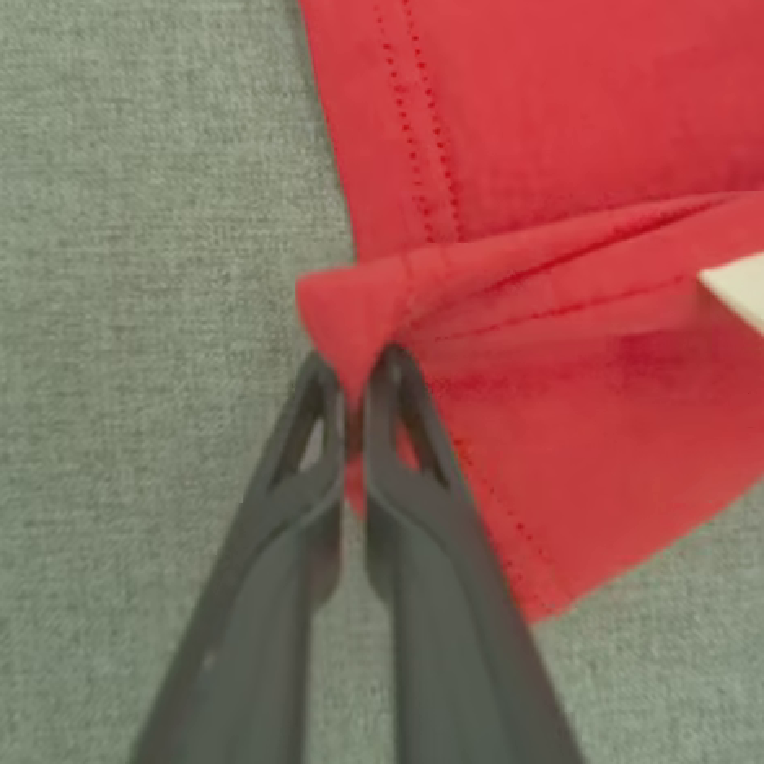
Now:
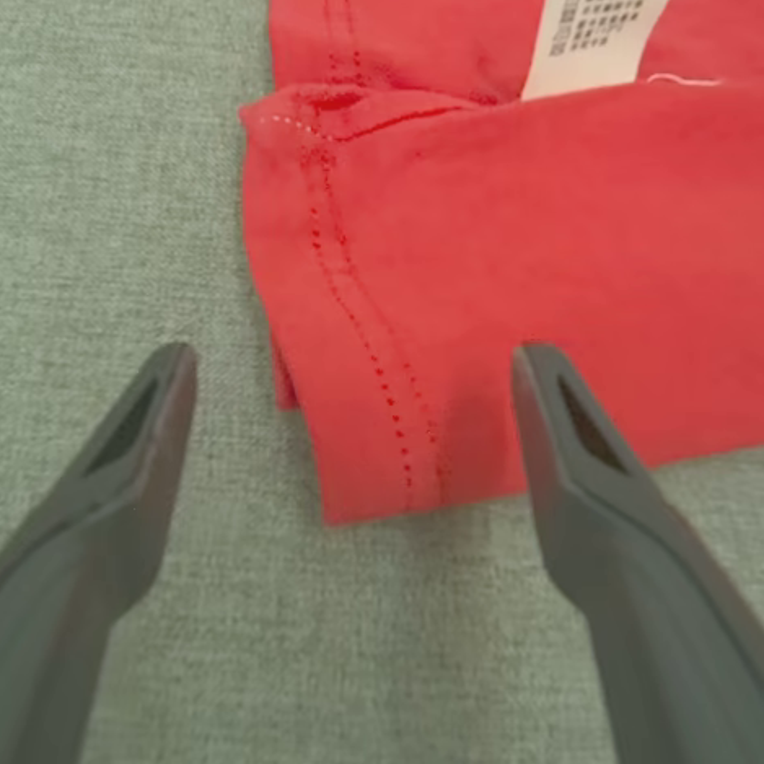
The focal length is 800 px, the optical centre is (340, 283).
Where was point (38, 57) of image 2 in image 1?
out of view
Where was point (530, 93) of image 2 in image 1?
moved
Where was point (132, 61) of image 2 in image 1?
out of view
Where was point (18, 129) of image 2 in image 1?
[16, 43]
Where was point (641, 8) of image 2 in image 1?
moved
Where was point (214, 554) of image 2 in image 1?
hidden
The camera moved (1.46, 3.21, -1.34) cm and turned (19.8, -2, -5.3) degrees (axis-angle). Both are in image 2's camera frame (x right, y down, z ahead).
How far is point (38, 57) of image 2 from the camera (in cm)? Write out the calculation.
In image 1: out of view, so can't triangulate
Depth by eye ~ 16.2 cm
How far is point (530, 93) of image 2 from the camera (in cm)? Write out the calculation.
In image 1: it moved, so can't triangulate
Depth by eye ~ 14.7 cm
